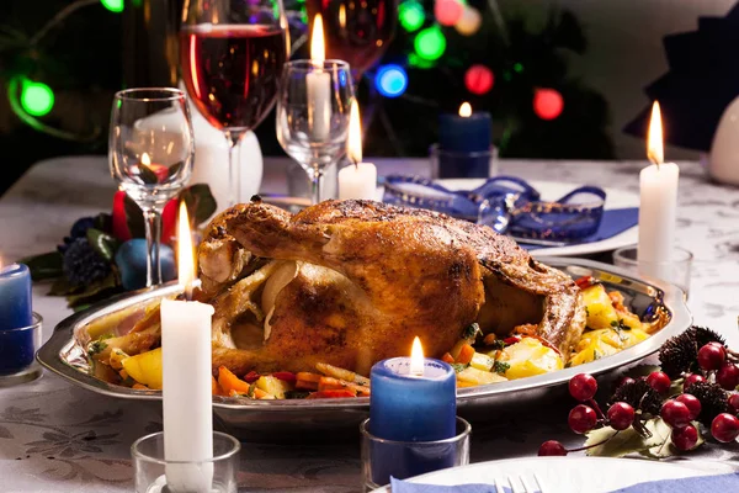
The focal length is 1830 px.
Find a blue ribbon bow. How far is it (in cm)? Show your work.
Position in the image: (506, 205)
Edges: (386, 190), (600, 220)
Size in pixels = √((600 - 386)² + (220 - 190)²) = 216 px
True size ≈ 20.5 cm
Depth = focal length · true size / size in pixels = 1830 · 20.5 / 216 = 173.7 cm
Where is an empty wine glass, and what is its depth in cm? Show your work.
Position in the image: (150, 157)
Edges: (150, 88), (153, 282)
Size in pixels = √((153 - 150)² + (282 - 88)²) = 194 px
True size ≈ 15.3 cm
Depth = focal length · true size / size in pixels = 1830 · 15.3 / 194 = 144.3 cm
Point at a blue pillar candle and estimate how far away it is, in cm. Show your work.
Position in the image: (411, 417)
Edges: (404, 477), (419, 343)
Size in pixels = √((419 - 404)² + (477 - 343)²) = 135 px
True size ≈ 8.3 cm
Depth = focal length · true size / size in pixels = 1830 · 8.3 / 135 = 112.5 cm
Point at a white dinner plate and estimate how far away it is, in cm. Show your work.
Position in the image: (557, 194)
Edges: (436, 181), (636, 233)
Size in pixels = √((636 - 436)² + (233 - 181)²) = 207 px
True size ≈ 20.9 cm
Depth = focal length · true size / size in pixels = 1830 · 20.9 / 207 = 184.8 cm
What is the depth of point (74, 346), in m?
1.32
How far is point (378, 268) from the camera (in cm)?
123.6
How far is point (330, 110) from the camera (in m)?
1.59
